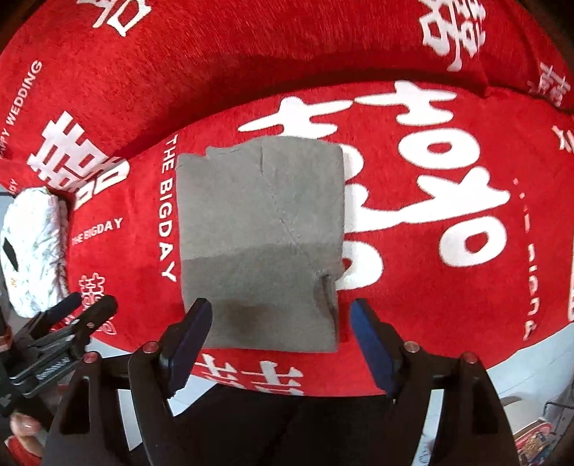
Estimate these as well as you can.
Seen from the camera, the grey garment seen at 260,231 lies at a depth of 261 millimeters.
The z-distance from the camera to the red cover seen at 433,286 is 238 millimeters.
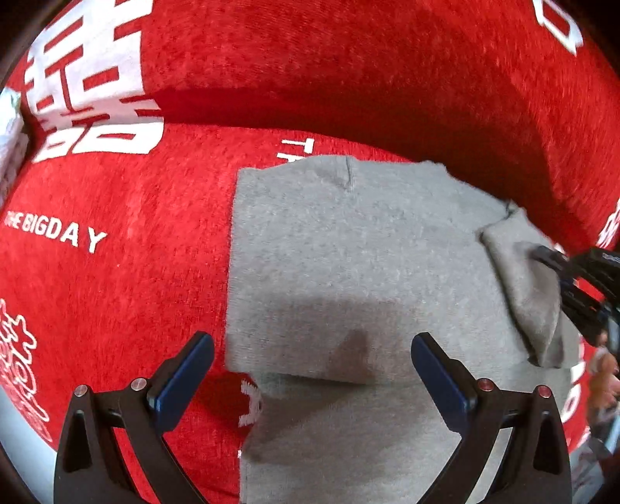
Seen from the camera, the small grey knit garment seen at 368,279 lies at a depth of 164 millimeters.
The z-distance from the camera to the spot at 144,329 is 156 millimeters.
